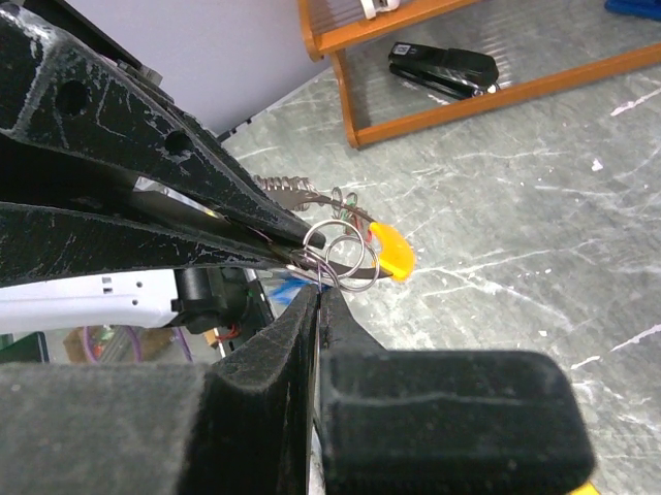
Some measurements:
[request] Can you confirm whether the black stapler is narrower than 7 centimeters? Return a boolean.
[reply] True
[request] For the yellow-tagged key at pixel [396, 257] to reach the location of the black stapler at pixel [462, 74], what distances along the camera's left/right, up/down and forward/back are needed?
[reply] Right 12.3 centimeters, up 21.2 centimeters, forward 29.6 centimeters
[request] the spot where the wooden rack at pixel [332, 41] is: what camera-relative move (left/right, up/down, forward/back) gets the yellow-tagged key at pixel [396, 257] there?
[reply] Left 3.4 centimeters, up 22.0 centimeters, forward 23.4 centimeters
